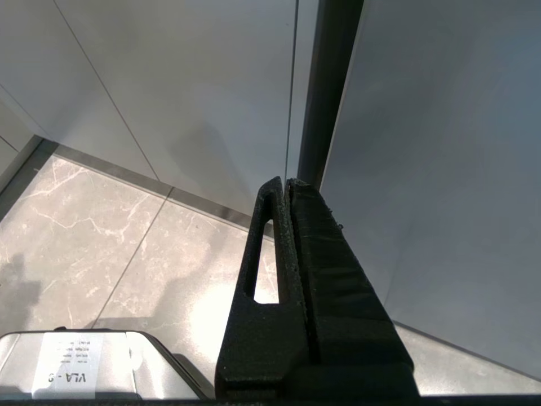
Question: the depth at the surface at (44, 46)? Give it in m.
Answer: 0.539 metres

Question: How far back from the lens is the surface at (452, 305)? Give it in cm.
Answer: 55.1 centimetres

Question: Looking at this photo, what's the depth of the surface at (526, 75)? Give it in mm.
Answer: 213 millimetres

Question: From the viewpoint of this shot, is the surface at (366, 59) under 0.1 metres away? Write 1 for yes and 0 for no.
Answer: 0

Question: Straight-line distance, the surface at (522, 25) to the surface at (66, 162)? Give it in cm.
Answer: 106.4 centimetres

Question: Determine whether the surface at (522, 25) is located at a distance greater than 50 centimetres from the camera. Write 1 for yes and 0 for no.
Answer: 0

